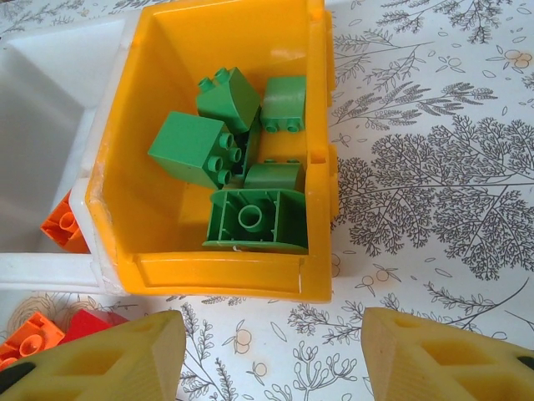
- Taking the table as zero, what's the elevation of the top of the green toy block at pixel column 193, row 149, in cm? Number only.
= 6.0
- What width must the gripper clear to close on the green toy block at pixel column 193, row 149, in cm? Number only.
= 4.8
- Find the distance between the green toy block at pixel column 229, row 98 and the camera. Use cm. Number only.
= 20.0
